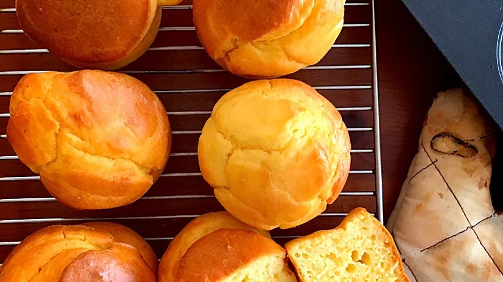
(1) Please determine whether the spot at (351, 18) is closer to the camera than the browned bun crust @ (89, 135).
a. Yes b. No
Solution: b. No
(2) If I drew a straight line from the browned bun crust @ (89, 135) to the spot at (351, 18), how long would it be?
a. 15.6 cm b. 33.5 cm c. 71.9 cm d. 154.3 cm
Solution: a. 15.6 cm
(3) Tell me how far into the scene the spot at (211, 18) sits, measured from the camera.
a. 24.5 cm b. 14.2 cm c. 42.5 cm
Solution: c. 42.5 cm
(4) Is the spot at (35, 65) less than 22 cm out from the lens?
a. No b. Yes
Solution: a. No
